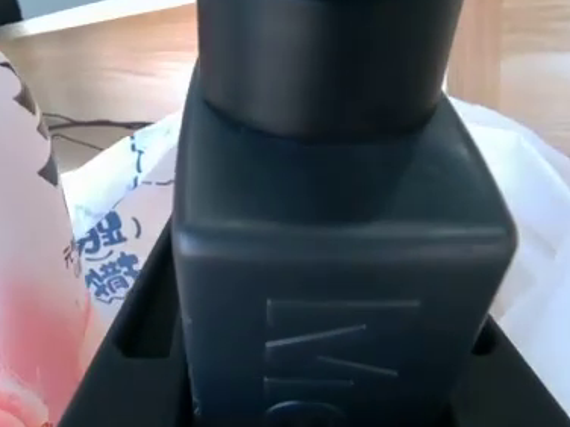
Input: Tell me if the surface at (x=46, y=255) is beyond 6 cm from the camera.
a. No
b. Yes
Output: b.
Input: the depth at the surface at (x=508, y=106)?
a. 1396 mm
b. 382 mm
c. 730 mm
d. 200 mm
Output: b.
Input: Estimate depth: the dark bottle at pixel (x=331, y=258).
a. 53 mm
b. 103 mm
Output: a.
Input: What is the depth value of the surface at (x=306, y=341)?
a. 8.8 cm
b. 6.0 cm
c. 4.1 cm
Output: b.
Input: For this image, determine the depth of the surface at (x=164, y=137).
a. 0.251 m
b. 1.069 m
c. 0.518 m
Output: a.
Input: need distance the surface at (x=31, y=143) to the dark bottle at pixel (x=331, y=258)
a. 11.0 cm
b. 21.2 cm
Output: a.
